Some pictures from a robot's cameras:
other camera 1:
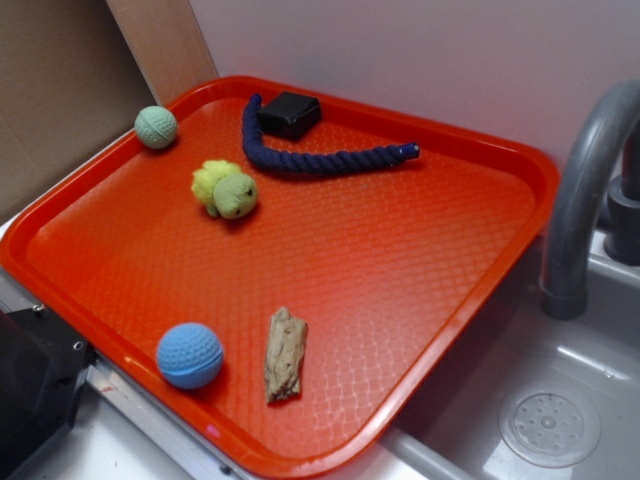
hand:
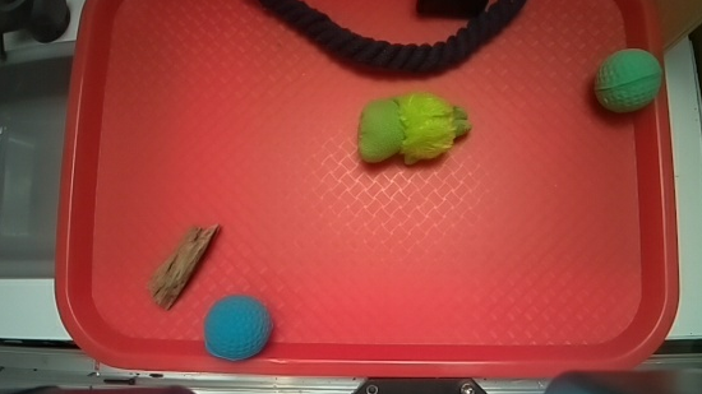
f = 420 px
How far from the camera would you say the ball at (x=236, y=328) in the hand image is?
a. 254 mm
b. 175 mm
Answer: a
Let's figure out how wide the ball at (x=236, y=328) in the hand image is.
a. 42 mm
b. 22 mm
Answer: a
